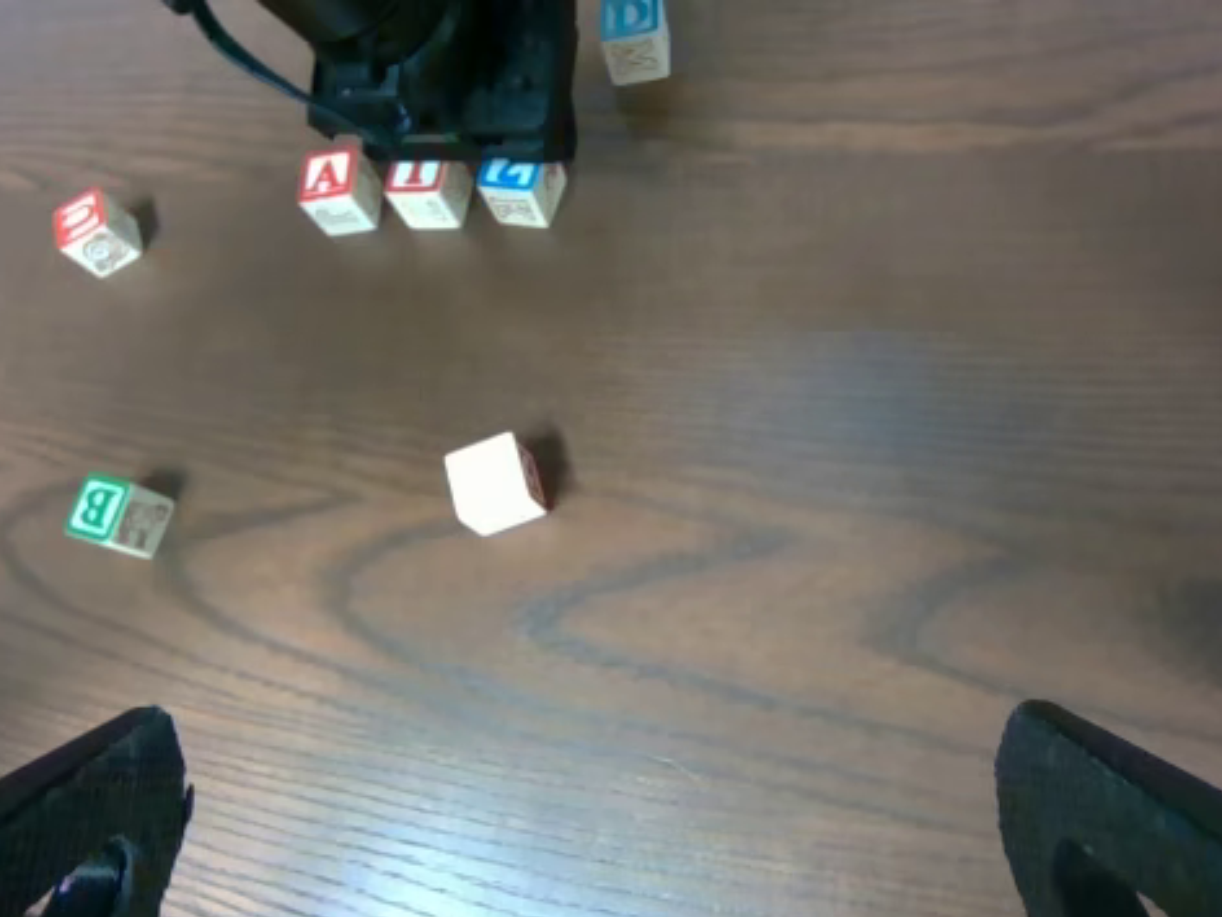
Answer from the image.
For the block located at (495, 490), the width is 4 centimeters.
